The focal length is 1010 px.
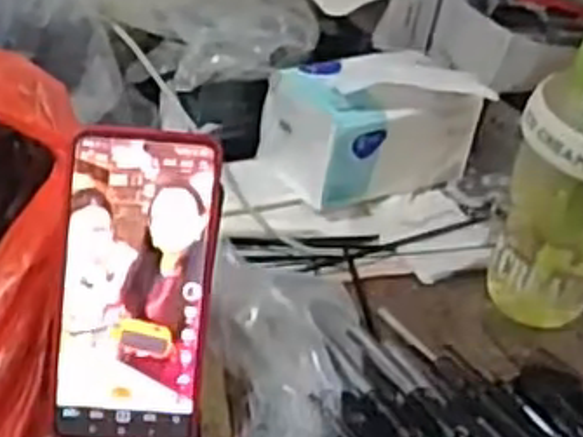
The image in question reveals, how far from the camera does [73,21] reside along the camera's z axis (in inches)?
29.09

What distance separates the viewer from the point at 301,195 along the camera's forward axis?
0.80 meters

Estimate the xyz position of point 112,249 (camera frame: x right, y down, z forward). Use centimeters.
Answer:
(-9.1, 1.6, 50.7)

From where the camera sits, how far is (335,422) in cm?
60.6

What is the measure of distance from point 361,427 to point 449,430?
0.167 feet

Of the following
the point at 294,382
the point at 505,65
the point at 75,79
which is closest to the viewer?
the point at 294,382

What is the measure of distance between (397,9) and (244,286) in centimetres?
39.0

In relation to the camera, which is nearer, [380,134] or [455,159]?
[380,134]

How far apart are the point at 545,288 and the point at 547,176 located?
85mm

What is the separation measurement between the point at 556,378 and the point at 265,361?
8.95 inches

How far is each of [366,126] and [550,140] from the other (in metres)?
0.14

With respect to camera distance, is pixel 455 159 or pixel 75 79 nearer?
pixel 75 79

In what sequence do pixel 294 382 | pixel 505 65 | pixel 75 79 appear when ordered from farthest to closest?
pixel 505 65
pixel 75 79
pixel 294 382

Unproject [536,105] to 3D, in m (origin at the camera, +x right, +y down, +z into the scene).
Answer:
(0.161, -0.075, 0.709)

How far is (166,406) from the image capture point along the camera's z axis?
522mm

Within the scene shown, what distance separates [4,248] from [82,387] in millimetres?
85

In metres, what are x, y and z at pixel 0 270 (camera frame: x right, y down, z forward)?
(-0.150, 0.027, 0.511)

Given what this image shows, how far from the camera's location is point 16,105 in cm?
53.4

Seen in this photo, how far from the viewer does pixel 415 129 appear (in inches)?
31.33

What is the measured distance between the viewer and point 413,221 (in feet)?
2.70

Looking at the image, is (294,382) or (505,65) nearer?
(294,382)

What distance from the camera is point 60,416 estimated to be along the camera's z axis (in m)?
0.52

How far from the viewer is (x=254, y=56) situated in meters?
0.78
